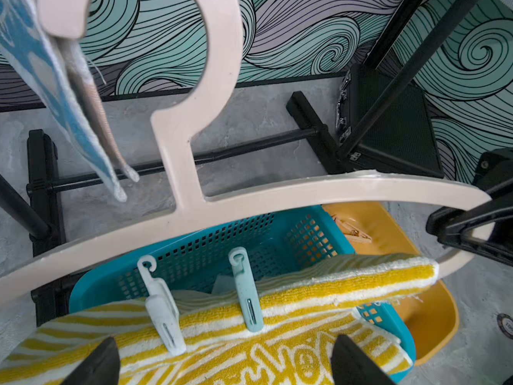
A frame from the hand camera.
> Determine the left-right offset of the striped towel near column 237, row 364 from the fingertips. [m] Round it.
right by 0.01
> On which side, left or right, of the fingers is the white clothespin near column 162, row 310?
left
> Estimate the vertical offset, in the tool frame, from the end-effector axis to the striped towel near column 237, row 364. [m] Round it.
down by 0.15
> Does the direction the gripper faces take it within 0.01 m of the pale teal clothespin near column 237, row 255? True or false?
false
